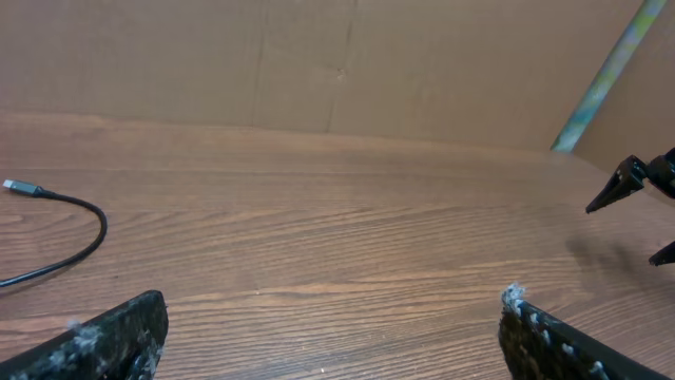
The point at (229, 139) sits 21.4 inches from the camera.
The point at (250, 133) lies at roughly 22.9 inches from the camera.
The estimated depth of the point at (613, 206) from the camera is 27.0 inches.
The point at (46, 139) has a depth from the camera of 16.8 inches.
